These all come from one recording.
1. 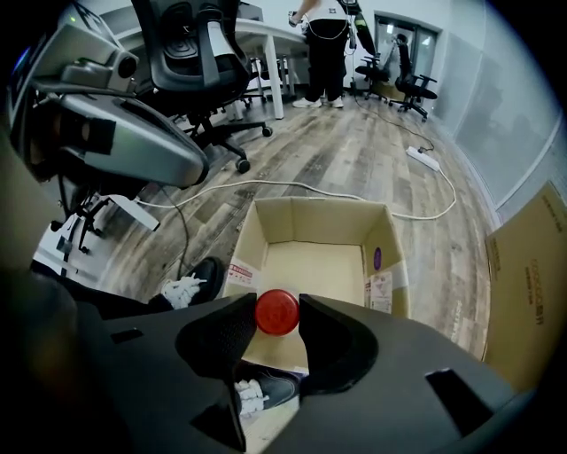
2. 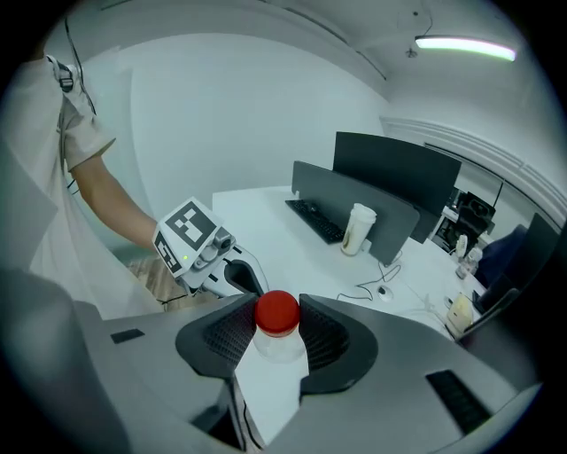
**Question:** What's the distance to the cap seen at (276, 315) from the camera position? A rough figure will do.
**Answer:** I'd estimate 4in.

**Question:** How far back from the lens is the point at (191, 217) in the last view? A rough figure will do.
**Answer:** About 6in.

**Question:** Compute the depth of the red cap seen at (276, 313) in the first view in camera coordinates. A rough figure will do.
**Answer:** Estimated at 3in.

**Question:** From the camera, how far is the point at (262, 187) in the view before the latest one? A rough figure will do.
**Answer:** The camera is 21in from the point at (262, 187) in the view before the latest one.

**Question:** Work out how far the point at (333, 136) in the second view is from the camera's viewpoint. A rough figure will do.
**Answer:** It's about 68in away.

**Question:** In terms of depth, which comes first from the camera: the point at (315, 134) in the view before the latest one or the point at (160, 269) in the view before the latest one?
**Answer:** The point at (160, 269) in the view before the latest one is nearer the lens.

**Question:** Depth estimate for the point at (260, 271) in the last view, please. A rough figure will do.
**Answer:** 8in.

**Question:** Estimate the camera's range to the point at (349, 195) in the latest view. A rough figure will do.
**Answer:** It's 21in away.

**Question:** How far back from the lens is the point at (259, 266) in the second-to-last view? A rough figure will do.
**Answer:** Looks like 13in.

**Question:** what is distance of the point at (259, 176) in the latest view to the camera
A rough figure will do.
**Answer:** 64in, roughly.

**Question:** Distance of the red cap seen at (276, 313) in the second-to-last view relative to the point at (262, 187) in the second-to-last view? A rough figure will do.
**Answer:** About 20in apart.

